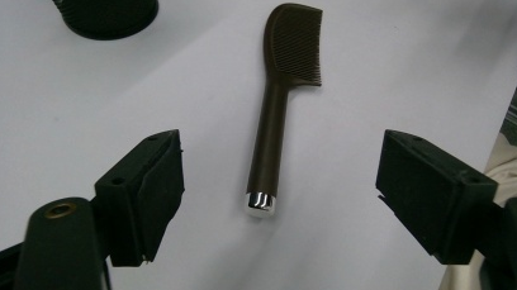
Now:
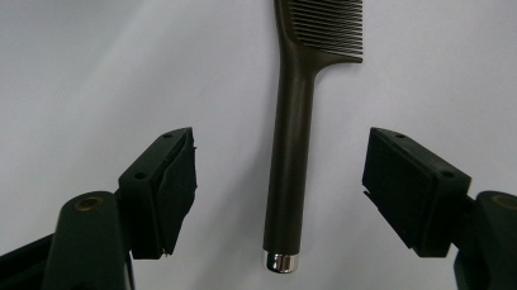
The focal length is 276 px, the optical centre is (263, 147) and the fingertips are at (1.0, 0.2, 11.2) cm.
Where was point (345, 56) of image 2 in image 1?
[308, 80]
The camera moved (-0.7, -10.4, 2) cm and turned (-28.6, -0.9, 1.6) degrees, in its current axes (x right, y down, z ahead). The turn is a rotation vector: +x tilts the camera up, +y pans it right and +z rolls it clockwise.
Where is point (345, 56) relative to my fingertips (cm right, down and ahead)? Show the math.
In image 1: (308, 80)
Lens distortion: small
Without the rotation = (308, 80) rotated by (28.6, 0.9, -1.6) degrees = (323, -106)
Disparity in y = -106 - 56 = -162 px
Pixels from centre = -106 - 147 = -253 px
Depth = (focal length · move down - pixels from centre · move ahead) / disparity = (276 · (-10.4) - (-253) · 2) / (-162) = (-2870.4 - (-506)) / (-162) = -2364.4 / (-162) = 14.6 cm
Right of the camera = (x - centre x) · depth / focal length = (345 - 263) · 14.6 / 276 = 4.3 cm
Down from the camera = (y - centre y) · depth / focal length = (56 - 147) · 14.6 / 276 = -4.8 cm
From the fingertips = (right, down, depth) - fingertips = (4.3, -4.8, 14.6) - (1.0, 0.2, 11.2) = (3.3, -5.0, 3.4) cm
Between the fingers? no
